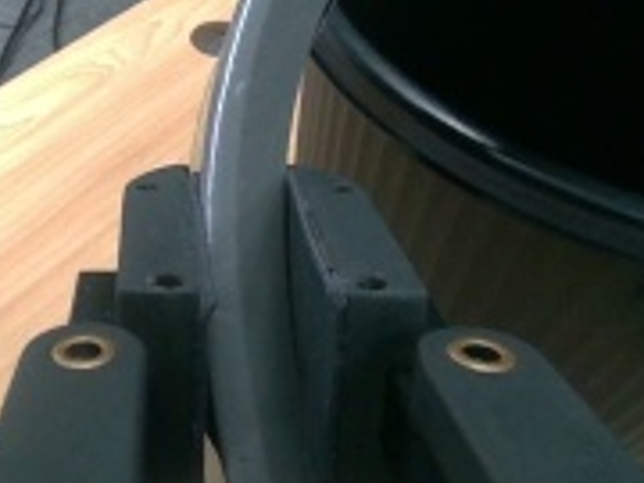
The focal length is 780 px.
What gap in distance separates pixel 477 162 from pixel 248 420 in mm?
129

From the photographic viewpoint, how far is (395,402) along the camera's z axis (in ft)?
0.260

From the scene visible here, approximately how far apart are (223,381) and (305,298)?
1.3cm

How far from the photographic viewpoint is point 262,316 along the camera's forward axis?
0.301 ft

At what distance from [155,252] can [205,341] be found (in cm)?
1.1

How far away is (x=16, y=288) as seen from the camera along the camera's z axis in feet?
1.525

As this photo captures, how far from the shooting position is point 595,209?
0.192 metres

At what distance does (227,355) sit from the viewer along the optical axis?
0.289ft

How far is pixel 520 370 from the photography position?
0.243 feet

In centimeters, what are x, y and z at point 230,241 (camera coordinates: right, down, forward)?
(-1.1, 0.0, 9.4)

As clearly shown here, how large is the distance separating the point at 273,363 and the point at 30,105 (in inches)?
21.06

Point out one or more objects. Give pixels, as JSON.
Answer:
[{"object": "ring band", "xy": [252, 216]}]

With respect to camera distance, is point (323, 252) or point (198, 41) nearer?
point (323, 252)

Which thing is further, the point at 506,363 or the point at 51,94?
the point at 51,94

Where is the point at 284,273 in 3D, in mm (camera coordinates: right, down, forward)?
(-5, 4, 96)

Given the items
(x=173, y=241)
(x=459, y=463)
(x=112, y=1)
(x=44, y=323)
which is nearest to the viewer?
(x=459, y=463)

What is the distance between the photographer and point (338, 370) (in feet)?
0.260

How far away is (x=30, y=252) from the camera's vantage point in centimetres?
48.3
